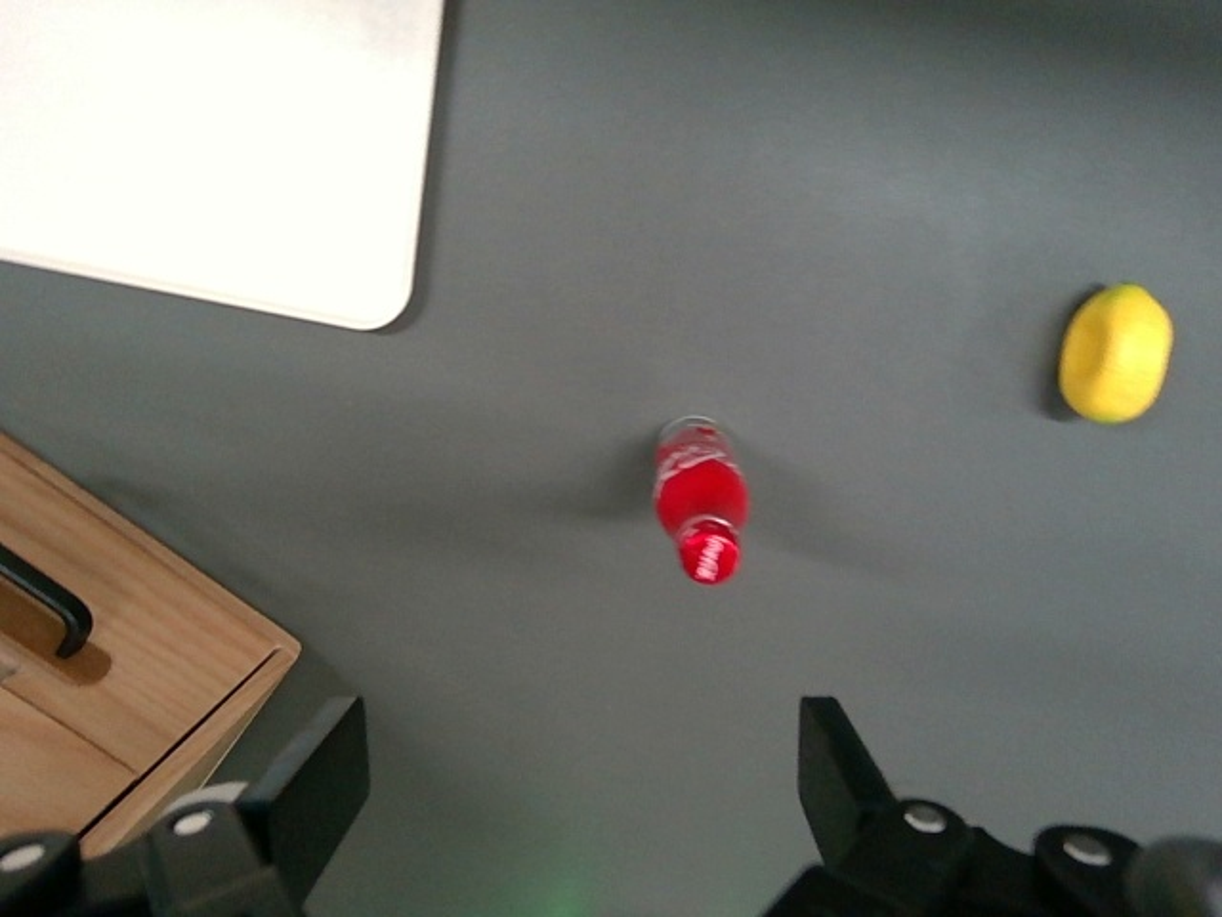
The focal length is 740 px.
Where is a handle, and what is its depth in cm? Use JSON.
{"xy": [23, 574], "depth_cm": 42.5}
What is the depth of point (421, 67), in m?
0.460
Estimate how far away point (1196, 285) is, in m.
0.471
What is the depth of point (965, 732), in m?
0.567
